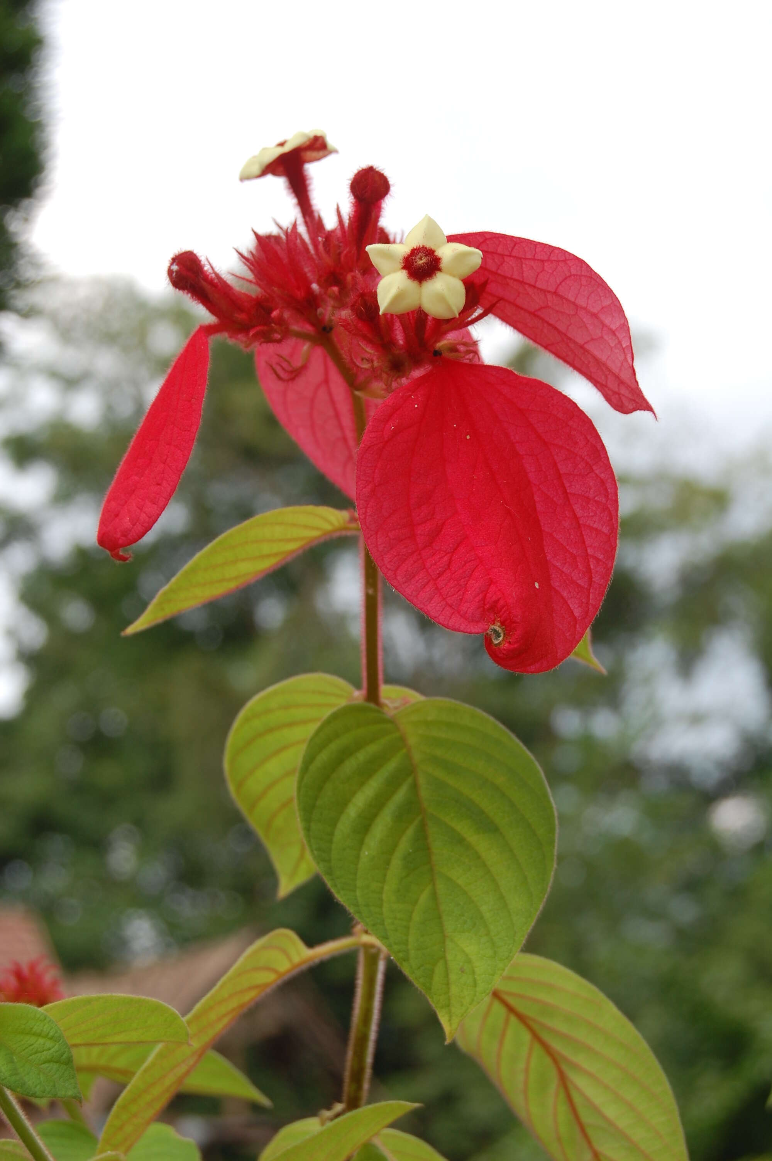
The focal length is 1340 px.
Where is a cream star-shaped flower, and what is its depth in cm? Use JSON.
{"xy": [424, 272], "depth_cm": 28.1}
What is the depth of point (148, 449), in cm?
30.3
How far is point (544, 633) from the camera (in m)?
0.270
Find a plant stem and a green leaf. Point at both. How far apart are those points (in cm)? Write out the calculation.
Plant stem: at (374, 679), depth ≈ 33.1 cm
Green leaf: at (432, 840), depth ≈ 29.1 cm
Offset across the image ≈ 3.4 cm
Depth offset = 33.1 - 29.1 = 4.0 cm
Distance = sqrt(offset across the image^2 + depth offset^2) = sqrt(3.4^2 + 4.0^2) = 5.2 cm
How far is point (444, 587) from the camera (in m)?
0.274
